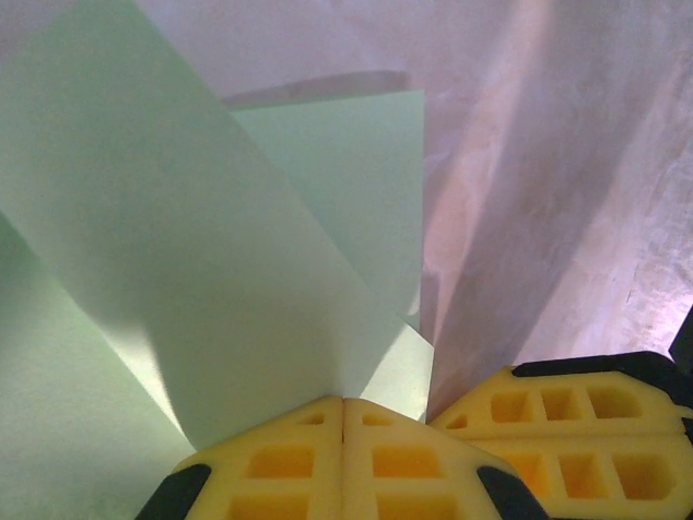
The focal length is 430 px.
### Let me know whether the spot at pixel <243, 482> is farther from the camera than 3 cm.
yes

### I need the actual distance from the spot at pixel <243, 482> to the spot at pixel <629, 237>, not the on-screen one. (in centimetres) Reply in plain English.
The Euclidean distance from the spot at pixel <243, 482> to the spot at pixel <629, 237> measures 20 cm.

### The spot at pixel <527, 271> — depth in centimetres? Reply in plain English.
In camera coordinates, the spot at pixel <527, 271> has a depth of 14 cm.

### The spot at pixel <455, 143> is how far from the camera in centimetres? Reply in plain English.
The distance from the camera to the spot at pixel <455, 143> is 10 cm.

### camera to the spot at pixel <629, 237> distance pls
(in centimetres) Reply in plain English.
The spot at pixel <629, 237> appears at a camera distance of 20 cm.

